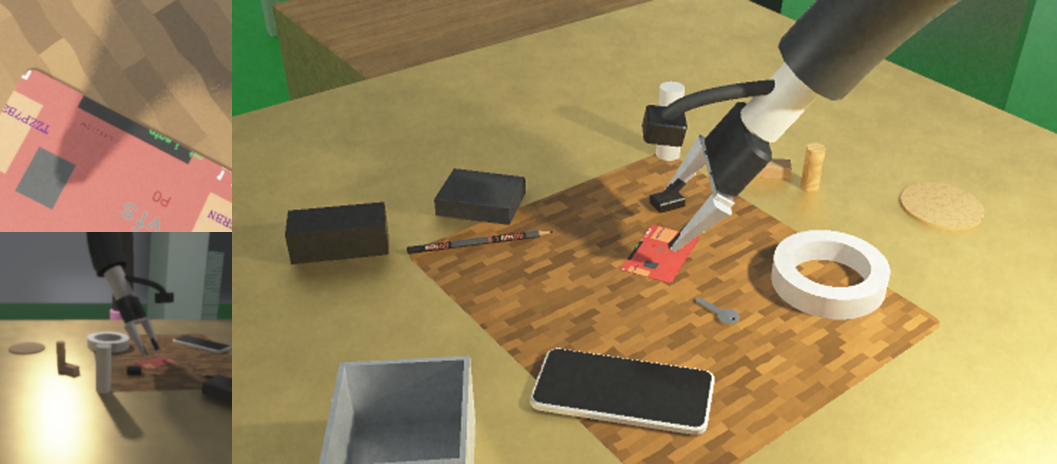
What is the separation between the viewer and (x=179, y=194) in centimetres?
13.5

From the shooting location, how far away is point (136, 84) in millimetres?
140

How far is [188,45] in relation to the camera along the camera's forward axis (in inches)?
5.64

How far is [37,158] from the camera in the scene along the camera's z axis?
0.442ft

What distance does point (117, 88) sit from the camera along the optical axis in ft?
0.459

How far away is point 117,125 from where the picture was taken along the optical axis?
13.7cm

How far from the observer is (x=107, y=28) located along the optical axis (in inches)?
5.62
